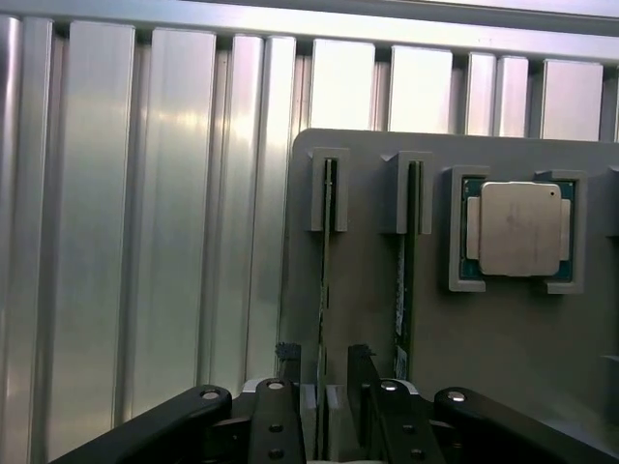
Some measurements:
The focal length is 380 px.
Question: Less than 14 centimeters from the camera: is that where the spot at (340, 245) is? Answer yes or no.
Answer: No.

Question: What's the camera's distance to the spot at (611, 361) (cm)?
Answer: Approximately 18.6 centimeters.

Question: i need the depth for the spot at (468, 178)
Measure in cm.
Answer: Depth: 17.5 centimeters.

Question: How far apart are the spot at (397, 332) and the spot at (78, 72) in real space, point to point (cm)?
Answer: That's roughly 19.8 centimeters.

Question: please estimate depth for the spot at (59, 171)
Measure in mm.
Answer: 185 millimeters, roughly.

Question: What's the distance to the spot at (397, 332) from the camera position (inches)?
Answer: Somewhere near 7.0 inches.

